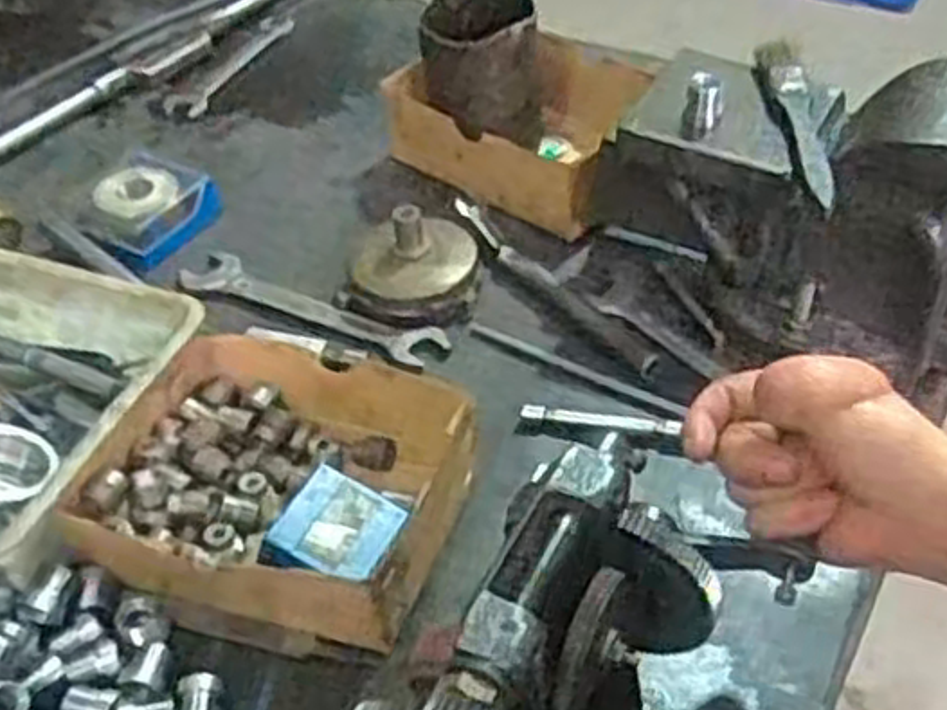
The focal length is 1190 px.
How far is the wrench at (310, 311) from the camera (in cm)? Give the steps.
Edges: (182, 267), (445, 360)
Actual size parallel to the image plane ≈ 16.6 cm
Size in the image = √((445 − 182)² + (360 − 267)²) = 279 px
Distance from the camera = focal length × actual size / size in the image = 1190 × 16.6 / 279 = 70.8 cm
